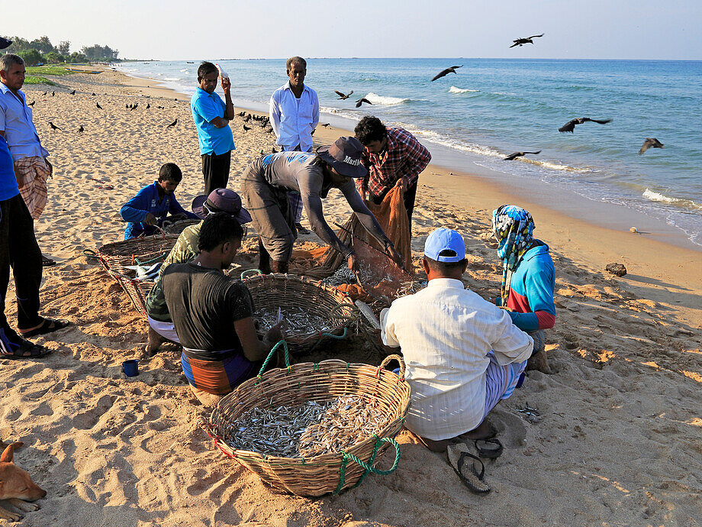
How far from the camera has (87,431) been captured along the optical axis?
302cm

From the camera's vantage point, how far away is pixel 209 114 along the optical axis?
537cm

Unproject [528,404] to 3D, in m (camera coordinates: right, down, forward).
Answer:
(1.16, 0.92, 3.38)

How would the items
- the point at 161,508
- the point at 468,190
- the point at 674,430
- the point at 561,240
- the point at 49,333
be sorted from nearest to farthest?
the point at 161,508, the point at 674,430, the point at 49,333, the point at 561,240, the point at 468,190

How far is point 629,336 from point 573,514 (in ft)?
7.82

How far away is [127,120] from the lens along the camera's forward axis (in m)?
16.5

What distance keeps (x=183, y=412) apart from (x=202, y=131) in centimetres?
326

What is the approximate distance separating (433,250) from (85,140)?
1187 centimetres

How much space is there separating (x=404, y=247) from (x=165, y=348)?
2227 mm

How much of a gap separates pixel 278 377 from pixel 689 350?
3.45 metres

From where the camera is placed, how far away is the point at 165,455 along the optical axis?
287 cm

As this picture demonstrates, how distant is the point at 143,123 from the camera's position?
1603 centimetres

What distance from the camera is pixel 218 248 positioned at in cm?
289

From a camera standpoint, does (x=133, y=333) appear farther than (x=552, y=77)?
No

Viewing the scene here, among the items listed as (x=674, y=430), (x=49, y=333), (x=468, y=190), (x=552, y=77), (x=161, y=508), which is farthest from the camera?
(x=552, y=77)

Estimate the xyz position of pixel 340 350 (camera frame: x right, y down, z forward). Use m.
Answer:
(-0.08, 0.65, 3.85)

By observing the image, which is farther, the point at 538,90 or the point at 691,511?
the point at 538,90

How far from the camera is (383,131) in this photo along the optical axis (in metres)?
4.46

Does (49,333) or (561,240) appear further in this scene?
(561,240)

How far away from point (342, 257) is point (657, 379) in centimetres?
267

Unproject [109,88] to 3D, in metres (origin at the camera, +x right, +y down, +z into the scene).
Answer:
(-14.41, -10.45, 31.21)

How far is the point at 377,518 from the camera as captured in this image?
2.47 metres

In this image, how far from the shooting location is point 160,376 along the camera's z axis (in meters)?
3.58
